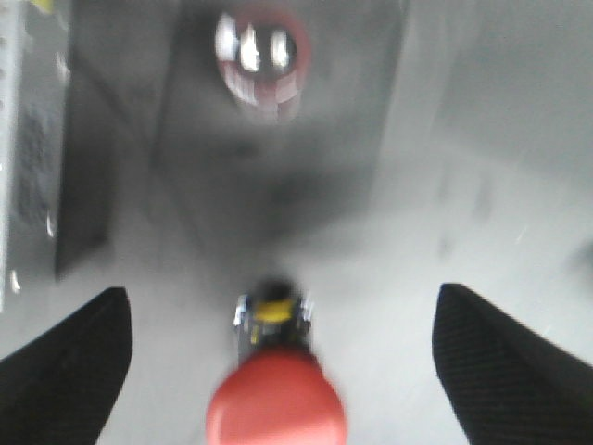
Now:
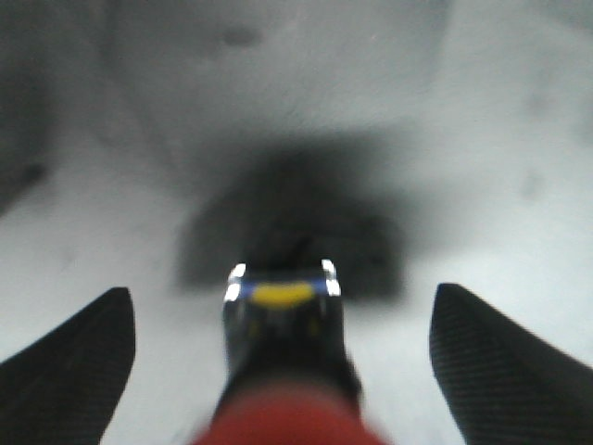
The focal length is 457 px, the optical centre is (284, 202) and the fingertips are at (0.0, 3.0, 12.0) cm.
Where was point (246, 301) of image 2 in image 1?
[250, 318]
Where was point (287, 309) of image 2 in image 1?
[276, 325]
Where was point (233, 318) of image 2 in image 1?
[240, 331]
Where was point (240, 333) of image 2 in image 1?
[246, 341]
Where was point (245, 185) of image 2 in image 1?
[247, 245]
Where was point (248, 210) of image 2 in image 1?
[250, 262]
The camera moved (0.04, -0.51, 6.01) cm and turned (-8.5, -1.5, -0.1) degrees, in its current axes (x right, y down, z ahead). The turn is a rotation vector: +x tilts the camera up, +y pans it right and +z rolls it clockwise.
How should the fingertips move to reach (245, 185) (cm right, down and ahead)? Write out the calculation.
Match in image 1: (247, 245)
Lens distortion: small, but the point shifts too little to triangulate reliably
Depth by eye ≈ 13.9 cm
Right of the camera = (x - centre x) × depth / focal length = (245 - 284) × 13.9 / 457 = -1.2 cm
Down from the camera = (y - centre y) × depth / focal length = (185 - 202) × 13.9 / 457 = -0.5 cm
Offset = (right, down, depth) - fingertips = (-1.2, -0.5, 13.9) - (0.0, 3.0, 12.0) = (-1.2, -3.5, 1.9) cm
Would the fingertips close on that exact spot? no
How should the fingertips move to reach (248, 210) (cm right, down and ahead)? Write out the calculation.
Match in image 1: (250, 262)
Lens distortion: small, but the point shifts too little to triangulate reliably
Depth by eye ≈ 14.0 cm
Right of the camera = (x - centre x) × depth / focal length = (248 - 284) × 14.0 / 457 = -1.1 cm
Down from the camera = (y - centre y) × depth / focal length = (210 - 202) × 14.0 / 457 = 0.2 cm
Offset = (right, down, depth) - fingertips = (-1.1, 0.2, 14.0) - (0.0, 3.0, 12.0) = (-1.1, -2.8, 2.0) cm
Would the fingertips close on that exact spot? no
